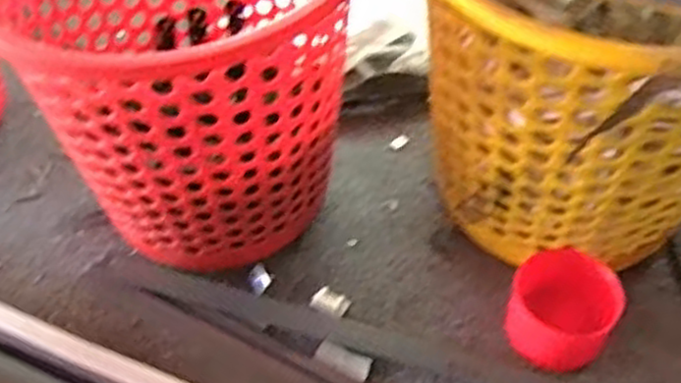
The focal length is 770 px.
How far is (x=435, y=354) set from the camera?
0.55m

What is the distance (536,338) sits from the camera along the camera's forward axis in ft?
1.75

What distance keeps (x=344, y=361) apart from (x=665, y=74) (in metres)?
0.29

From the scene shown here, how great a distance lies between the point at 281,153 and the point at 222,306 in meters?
0.14

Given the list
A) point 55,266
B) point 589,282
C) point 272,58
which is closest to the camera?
point 272,58

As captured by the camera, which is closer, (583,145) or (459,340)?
(583,145)

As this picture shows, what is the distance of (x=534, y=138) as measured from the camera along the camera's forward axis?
45.6cm

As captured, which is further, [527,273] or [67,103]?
[527,273]

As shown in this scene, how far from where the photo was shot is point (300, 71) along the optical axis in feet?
1.46

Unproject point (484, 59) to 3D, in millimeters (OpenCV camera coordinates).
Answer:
(80, -75, 438)

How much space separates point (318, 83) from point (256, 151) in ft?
0.19

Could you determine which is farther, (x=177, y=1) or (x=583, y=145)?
(x=177, y=1)

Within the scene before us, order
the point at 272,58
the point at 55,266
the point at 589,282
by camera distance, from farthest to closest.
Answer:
the point at 55,266, the point at 589,282, the point at 272,58

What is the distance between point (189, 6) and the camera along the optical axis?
63.3cm

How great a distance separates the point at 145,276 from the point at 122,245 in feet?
0.14

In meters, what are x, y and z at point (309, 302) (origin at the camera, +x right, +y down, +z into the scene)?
(-0.024, 0.082, 0.573)

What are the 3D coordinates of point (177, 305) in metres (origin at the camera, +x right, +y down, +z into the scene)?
(-0.122, 0.085, 0.568)

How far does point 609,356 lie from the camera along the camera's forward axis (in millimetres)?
542

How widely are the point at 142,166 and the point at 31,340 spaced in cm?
17.4

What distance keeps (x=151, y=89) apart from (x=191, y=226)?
150 mm

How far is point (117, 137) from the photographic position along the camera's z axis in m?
0.44

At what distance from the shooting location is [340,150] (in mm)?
675

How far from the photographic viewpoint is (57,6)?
54.6 cm
